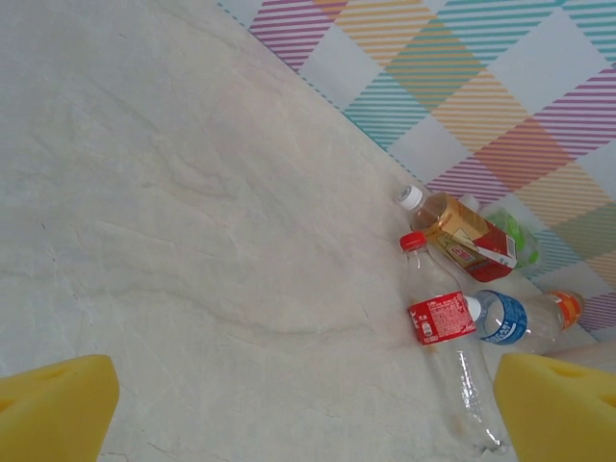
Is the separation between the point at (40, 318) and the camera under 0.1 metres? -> no
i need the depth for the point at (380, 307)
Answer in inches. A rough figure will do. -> 17 inches
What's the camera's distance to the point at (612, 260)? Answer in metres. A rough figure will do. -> 0.57 metres
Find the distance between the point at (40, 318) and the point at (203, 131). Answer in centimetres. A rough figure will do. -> 23 centimetres
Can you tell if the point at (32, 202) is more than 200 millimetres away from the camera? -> yes
